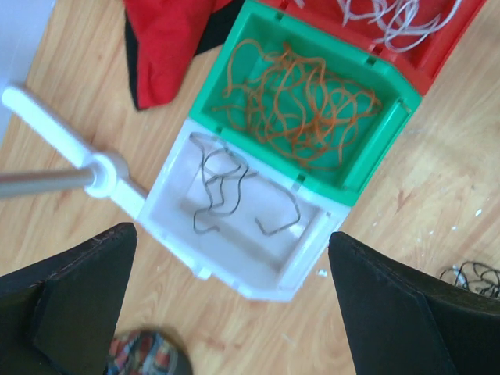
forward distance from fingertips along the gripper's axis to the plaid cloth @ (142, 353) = 33 millimeters.
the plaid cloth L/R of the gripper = Left.
